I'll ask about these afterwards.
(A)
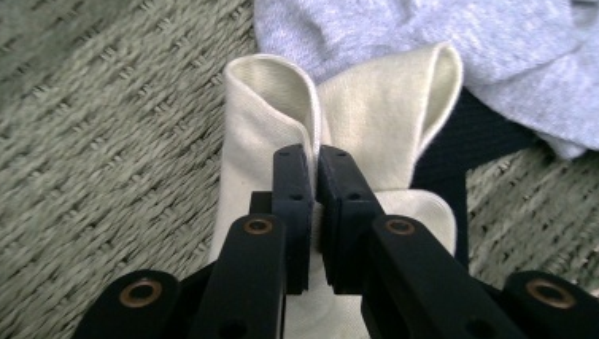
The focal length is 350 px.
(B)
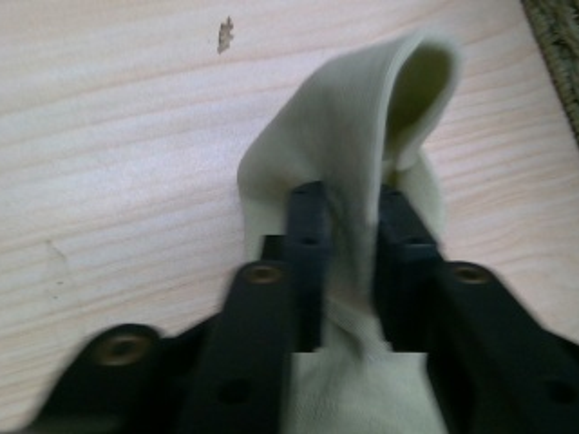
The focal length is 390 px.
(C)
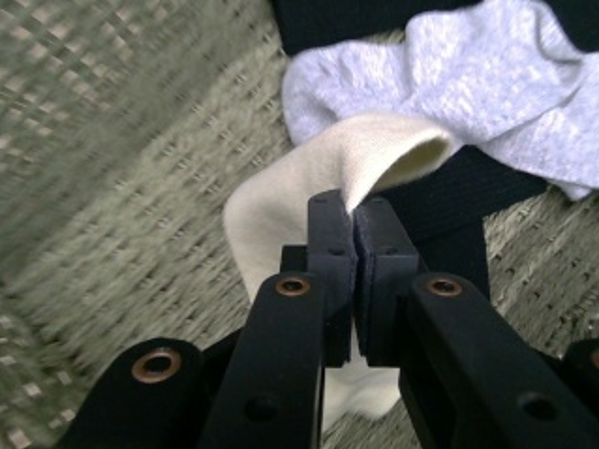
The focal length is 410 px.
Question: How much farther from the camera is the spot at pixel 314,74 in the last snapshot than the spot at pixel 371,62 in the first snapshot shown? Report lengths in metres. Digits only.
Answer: 0.072

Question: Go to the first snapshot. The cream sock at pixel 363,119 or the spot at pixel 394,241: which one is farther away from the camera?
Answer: cream sock at pixel 363,119

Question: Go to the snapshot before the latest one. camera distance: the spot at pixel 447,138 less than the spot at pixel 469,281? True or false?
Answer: False

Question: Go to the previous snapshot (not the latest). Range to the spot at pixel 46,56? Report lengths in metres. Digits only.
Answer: 0.157

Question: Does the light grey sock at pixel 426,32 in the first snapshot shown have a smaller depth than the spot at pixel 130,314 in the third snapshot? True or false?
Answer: True

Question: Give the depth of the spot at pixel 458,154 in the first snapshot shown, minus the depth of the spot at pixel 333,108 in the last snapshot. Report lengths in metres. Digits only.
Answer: -0.039

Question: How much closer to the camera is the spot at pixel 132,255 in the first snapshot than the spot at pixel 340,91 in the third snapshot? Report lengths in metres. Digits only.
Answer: 0.049

